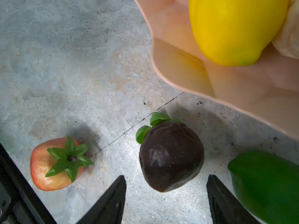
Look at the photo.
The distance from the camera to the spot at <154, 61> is 0.089 m.
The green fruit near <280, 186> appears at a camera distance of 0.076 m.
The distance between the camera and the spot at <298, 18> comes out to 0.062 m.
